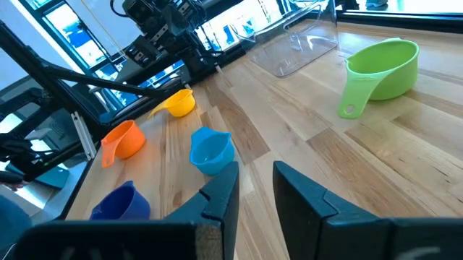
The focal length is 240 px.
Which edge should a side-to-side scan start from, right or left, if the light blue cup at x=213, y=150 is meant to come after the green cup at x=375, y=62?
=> right
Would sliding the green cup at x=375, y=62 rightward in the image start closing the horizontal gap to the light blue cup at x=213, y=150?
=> no
